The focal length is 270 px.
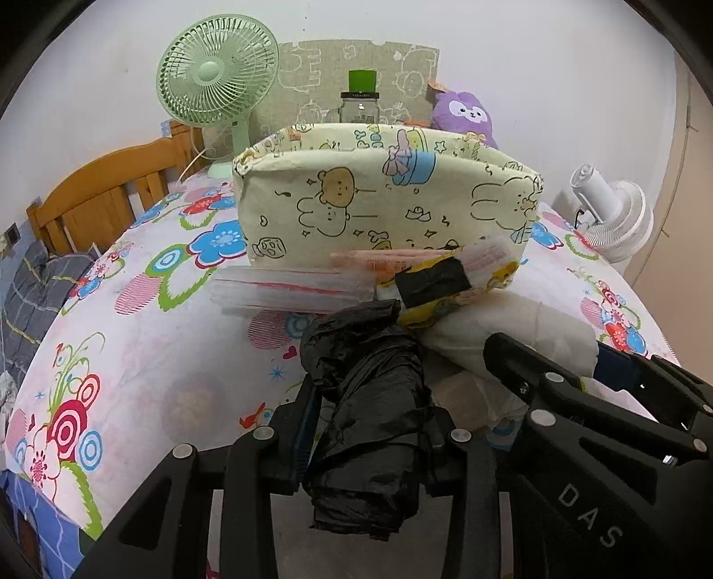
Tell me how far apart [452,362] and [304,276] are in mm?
94

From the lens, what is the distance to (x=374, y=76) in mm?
362

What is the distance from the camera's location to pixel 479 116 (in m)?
0.430

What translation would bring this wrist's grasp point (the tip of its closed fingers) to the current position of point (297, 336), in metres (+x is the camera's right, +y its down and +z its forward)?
(-0.038, -0.020, 0.036)

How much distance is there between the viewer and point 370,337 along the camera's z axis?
0.107 meters

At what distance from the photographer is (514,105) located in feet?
1.534

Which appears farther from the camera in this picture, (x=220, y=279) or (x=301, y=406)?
(x=220, y=279)

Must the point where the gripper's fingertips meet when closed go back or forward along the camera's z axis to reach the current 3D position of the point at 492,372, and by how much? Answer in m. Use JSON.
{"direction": "back", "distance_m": 0.025}

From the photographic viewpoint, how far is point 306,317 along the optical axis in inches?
6.98

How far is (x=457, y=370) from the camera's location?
0.452 feet

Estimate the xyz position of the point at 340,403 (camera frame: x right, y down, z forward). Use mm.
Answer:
(-6, 30, 85)

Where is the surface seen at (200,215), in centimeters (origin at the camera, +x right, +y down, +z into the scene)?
(-20.9, -12.7, 30.2)

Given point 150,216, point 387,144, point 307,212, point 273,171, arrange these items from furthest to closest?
1. point 150,216
2. point 387,144
3. point 307,212
4. point 273,171

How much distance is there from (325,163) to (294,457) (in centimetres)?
13.1

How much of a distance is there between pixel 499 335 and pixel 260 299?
128mm

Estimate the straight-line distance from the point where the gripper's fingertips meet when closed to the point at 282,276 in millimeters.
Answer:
73

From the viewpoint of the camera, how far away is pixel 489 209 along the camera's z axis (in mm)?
150

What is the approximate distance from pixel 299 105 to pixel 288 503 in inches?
26.86

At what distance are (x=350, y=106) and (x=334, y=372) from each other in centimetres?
48.9

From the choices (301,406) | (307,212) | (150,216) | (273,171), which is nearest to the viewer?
(301,406)

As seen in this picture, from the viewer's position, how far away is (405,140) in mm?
242

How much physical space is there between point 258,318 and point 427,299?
11.2 centimetres

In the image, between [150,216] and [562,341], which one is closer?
[562,341]

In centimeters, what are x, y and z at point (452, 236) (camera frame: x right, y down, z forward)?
(6.0, -4.8, 16.5)

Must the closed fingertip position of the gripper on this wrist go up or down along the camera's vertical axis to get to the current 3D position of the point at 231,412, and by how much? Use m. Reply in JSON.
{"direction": "down", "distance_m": 0.019}

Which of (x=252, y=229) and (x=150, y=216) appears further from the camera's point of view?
(x=150, y=216)

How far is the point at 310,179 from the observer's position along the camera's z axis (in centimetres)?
13.3
